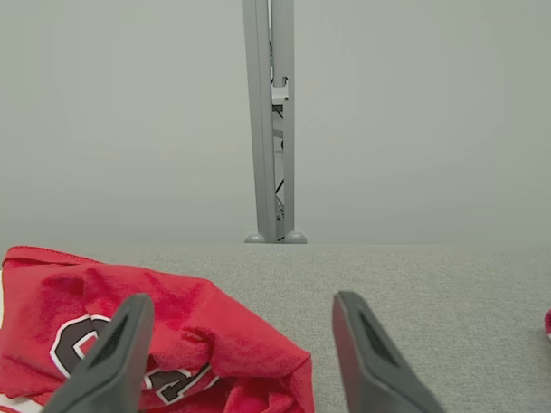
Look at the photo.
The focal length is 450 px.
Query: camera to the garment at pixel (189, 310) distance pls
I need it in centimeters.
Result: The camera is 25.3 centimeters from the garment at pixel (189, 310).
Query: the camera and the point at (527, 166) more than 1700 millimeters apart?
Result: nope
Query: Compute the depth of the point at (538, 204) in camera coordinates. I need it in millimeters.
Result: Roughly 764 millimeters.
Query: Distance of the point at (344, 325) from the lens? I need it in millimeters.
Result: 92 millimeters.
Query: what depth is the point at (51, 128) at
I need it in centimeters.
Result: It's 75.7 centimeters away.
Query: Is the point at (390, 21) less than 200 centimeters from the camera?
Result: yep
